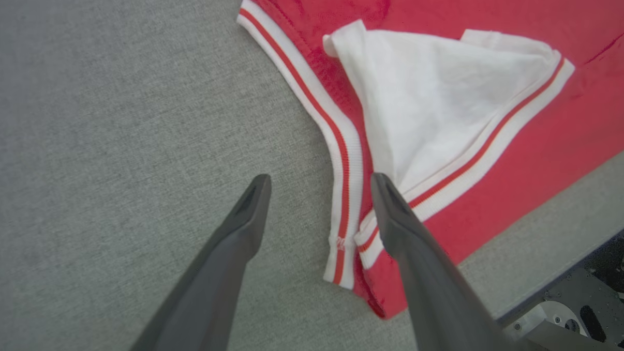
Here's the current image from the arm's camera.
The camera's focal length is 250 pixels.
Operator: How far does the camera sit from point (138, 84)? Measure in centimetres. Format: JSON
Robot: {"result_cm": 13.0}
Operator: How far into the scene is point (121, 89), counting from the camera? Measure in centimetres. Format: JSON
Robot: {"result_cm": 12.9}
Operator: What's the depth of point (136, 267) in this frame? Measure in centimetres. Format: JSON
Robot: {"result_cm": 12.3}
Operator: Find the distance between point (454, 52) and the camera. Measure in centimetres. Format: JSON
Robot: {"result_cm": 12.3}
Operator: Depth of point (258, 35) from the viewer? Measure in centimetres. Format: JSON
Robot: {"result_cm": 13.4}
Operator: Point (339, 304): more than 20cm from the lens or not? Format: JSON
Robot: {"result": false}
